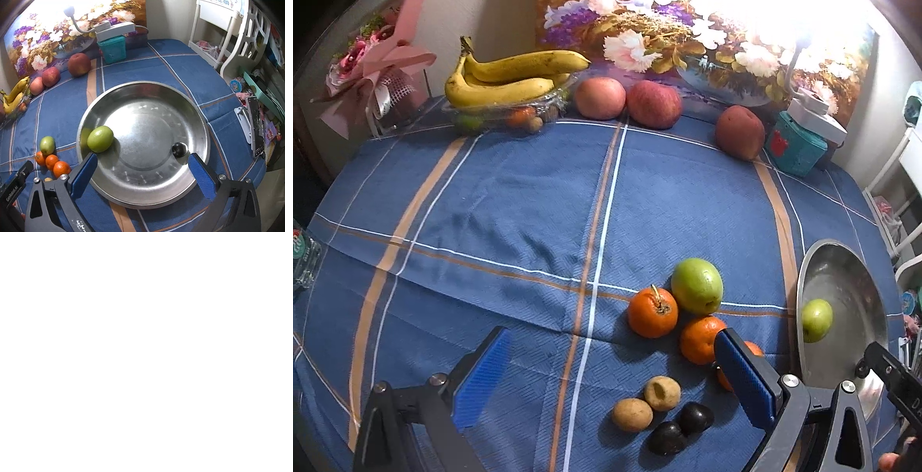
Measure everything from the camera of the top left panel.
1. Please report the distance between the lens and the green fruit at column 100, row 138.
16.6 cm
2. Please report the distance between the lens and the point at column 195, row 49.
40.8 cm
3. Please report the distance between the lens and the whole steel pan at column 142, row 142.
19.8 cm
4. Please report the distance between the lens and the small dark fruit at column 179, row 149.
17.0 cm
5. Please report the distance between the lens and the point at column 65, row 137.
19.8 cm
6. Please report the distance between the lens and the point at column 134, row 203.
12.5 cm
